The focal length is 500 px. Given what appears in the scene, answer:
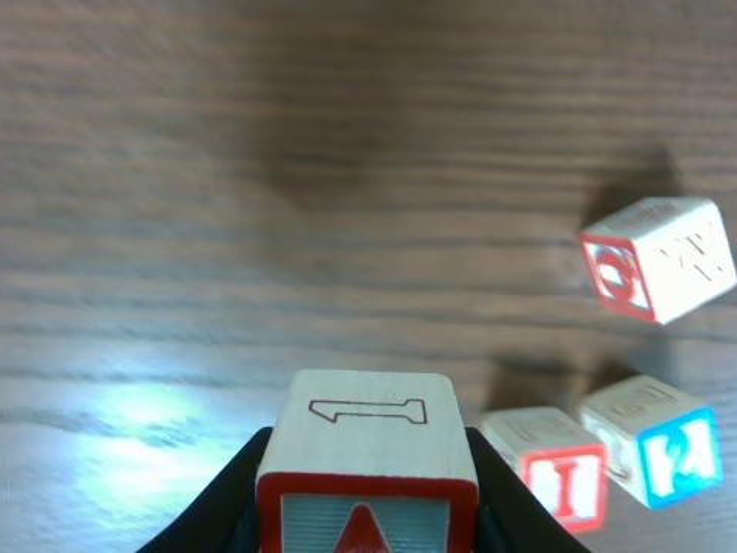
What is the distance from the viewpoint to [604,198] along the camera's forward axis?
180 millimetres

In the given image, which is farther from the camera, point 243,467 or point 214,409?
point 214,409

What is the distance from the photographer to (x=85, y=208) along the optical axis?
0.147 meters

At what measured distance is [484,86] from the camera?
0.542 ft

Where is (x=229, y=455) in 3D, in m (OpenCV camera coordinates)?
(-0.047, 0.060, 0.167)

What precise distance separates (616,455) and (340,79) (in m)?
0.158

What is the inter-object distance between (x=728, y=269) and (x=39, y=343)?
0.711 feet

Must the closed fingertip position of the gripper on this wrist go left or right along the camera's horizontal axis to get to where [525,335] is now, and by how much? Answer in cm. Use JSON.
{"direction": "right", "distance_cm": 5.9}

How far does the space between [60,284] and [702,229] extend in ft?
0.648

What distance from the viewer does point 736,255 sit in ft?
0.640

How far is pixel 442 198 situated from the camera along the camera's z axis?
16.8cm

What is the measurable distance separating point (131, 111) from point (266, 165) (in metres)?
0.042

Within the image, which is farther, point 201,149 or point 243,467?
point 201,149

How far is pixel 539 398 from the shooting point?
18.7 cm

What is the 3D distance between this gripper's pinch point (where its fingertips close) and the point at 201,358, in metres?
0.084

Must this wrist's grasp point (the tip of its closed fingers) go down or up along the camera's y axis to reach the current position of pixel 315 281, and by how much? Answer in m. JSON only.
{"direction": "up", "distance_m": 0.032}

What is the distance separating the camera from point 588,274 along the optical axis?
18.3 cm

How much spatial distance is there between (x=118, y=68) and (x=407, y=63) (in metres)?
0.087

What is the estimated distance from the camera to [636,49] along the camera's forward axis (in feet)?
0.570

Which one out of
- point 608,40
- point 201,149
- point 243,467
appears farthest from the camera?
point 608,40

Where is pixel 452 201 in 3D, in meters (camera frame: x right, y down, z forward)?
(0.028, -0.025, 0.169)

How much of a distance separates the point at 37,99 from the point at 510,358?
17.3 cm

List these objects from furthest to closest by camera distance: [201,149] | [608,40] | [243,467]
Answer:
[608,40] > [201,149] > [243,467]

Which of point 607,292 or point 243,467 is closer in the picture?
point 243,467

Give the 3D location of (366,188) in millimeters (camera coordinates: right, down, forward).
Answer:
(-1, -29, 163)

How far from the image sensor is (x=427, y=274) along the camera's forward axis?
17.1cm

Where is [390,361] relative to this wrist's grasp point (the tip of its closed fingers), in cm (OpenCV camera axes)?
(1.0, -0.4, 7.8)
